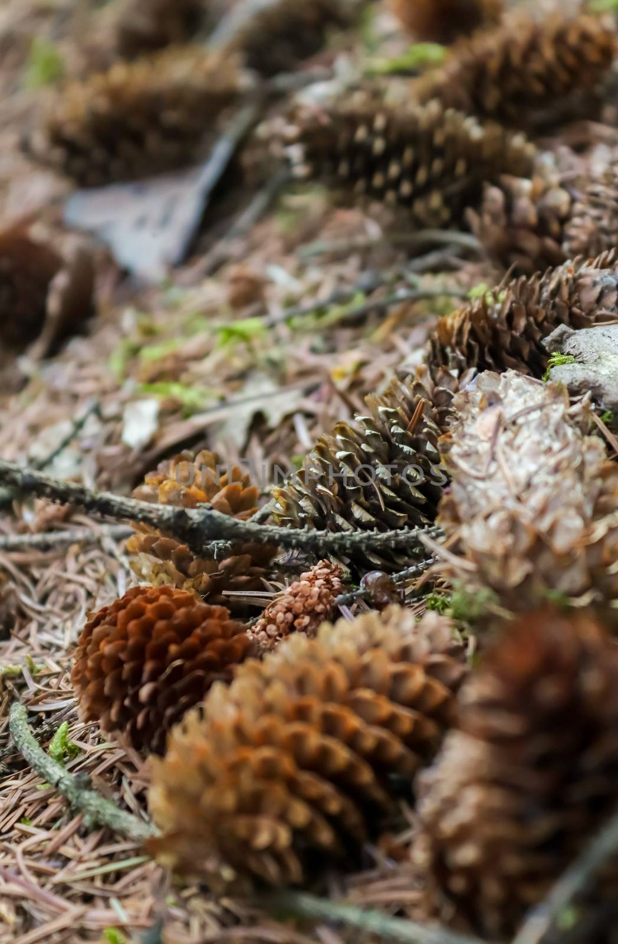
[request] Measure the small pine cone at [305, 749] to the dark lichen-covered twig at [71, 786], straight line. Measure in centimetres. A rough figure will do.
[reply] 7
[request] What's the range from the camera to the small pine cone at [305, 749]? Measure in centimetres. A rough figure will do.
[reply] 19
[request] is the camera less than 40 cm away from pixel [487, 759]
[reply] Yes.
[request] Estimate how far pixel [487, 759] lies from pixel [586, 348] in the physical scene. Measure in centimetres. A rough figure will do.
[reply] 12
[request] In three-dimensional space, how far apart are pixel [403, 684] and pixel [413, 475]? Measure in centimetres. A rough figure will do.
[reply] 7
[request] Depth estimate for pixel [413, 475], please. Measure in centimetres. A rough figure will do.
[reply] 25
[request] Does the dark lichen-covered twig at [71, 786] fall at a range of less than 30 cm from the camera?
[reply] Yes.
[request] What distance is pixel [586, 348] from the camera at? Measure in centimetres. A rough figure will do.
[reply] 25
